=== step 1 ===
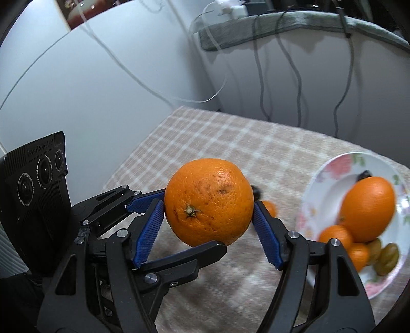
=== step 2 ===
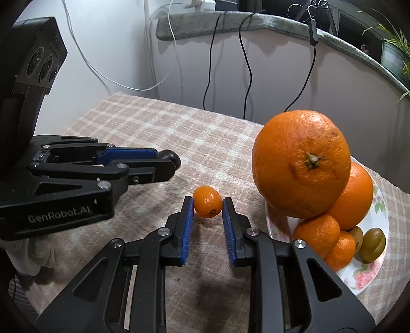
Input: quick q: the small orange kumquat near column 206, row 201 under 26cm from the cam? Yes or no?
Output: yes
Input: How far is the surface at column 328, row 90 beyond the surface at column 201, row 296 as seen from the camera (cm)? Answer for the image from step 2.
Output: 17.3cm
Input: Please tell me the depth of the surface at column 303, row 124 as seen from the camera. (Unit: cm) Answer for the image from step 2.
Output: 7.6cm
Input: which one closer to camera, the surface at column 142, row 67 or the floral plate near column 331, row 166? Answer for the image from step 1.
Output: the floral plate near column 331, row 166
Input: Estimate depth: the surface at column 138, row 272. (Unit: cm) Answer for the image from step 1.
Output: 6.3cm
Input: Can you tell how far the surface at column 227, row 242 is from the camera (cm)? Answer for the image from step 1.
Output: 10.0cm
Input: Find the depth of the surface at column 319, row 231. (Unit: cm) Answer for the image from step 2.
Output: 7.4cm
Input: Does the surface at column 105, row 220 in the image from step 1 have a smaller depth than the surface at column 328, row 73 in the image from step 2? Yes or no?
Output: yes
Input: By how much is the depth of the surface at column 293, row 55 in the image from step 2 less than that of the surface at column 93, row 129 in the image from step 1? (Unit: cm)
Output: 5.9cm
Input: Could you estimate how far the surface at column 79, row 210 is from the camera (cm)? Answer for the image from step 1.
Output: 11.1cm
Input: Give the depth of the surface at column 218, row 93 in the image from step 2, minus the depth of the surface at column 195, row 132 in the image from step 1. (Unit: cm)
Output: 8.4cm
